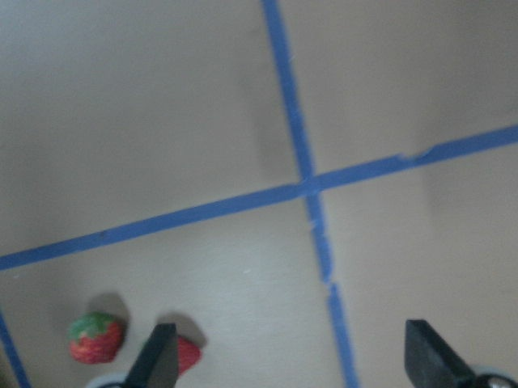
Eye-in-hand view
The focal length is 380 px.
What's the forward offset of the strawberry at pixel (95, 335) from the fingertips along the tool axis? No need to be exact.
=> 7 cm
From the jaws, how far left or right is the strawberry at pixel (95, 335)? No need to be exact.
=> 12 cm left
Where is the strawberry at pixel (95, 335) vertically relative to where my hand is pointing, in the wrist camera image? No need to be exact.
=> 4 cm down
